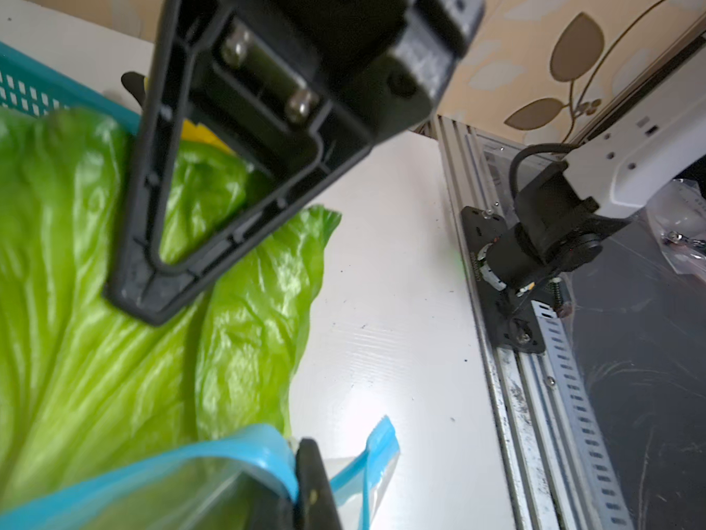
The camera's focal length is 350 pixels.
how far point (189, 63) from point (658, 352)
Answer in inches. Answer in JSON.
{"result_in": 26.1}
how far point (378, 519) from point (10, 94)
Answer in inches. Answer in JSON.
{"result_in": 18.2}
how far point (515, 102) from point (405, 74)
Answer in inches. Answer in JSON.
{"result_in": 26.4}
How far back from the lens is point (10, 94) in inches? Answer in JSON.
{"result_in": 10.0}
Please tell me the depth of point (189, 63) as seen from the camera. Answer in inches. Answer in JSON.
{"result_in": 3.4}
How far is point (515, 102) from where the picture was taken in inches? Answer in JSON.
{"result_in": 26.2}
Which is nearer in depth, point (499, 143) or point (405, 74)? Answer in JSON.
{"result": "point (405, 74)"}
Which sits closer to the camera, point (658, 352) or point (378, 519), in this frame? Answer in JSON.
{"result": "point (378, 519)"}
